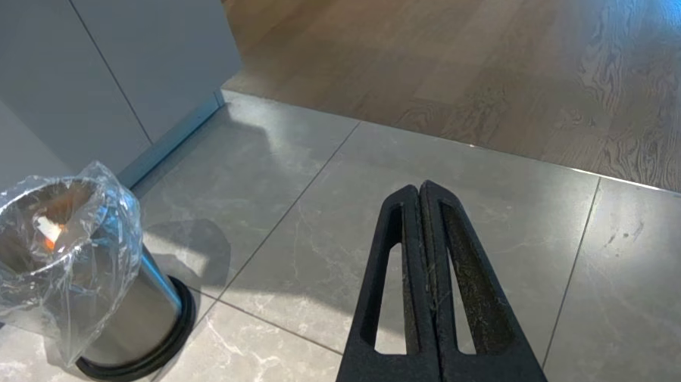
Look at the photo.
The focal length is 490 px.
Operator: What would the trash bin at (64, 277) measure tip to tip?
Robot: Approximately 36.8 cm.
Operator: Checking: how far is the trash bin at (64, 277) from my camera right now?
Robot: Approximately 65.0 cm.
